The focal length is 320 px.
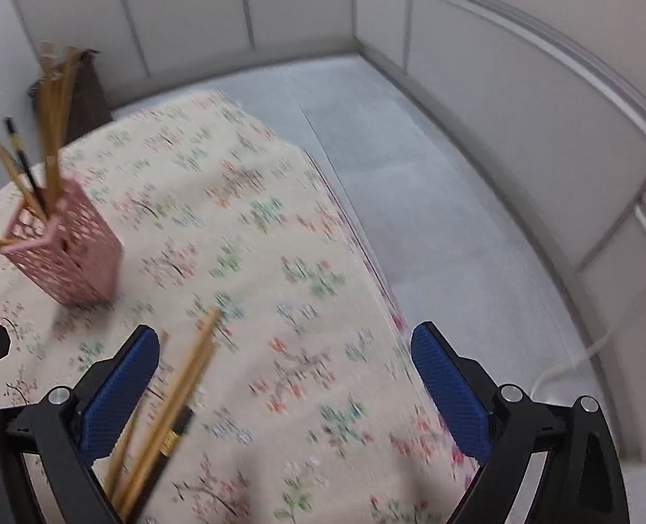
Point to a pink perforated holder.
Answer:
(73, 255)

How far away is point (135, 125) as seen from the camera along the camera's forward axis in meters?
0.377

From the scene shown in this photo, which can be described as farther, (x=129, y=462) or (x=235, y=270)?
(x=235, y=270)

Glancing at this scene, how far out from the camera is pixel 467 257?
0.587 metres

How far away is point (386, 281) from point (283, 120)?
0.555 metres

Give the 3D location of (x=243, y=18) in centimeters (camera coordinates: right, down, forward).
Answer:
(-25.4, -84.8, 85.2)

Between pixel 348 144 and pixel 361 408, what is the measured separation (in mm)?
691

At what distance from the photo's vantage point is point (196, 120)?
15.04 inches

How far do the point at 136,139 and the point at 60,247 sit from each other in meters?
0.254

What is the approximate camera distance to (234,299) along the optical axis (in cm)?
25.2

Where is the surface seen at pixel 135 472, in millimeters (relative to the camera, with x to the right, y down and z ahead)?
(-132, 161, 168)

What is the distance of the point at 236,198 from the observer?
0.312 metres

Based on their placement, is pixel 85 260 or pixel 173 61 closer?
pixel 85 260

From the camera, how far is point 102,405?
63 millimetres

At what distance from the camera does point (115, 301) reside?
249 mm

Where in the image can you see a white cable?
(589, 351)

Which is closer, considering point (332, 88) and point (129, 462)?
point (129, 462)

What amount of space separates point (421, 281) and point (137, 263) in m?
0.462

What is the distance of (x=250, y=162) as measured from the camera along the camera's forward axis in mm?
330
